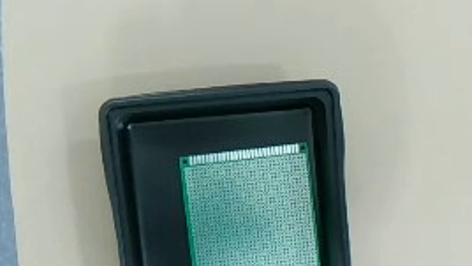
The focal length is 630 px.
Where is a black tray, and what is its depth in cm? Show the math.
Pixel: (164, 133)
Endpoints: (121, 258), (348, 233)
Apparent size = √((348 - 121)² + (258 - 233)²) = 228 px
Actual size ≈ 13.4 cm
Depth = focal length × actual size / apparent size = 630 × 13.4 / 228 = 37.0 cm
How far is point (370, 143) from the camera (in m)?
0.399
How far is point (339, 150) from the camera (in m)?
0.363
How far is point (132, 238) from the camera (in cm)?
36.8
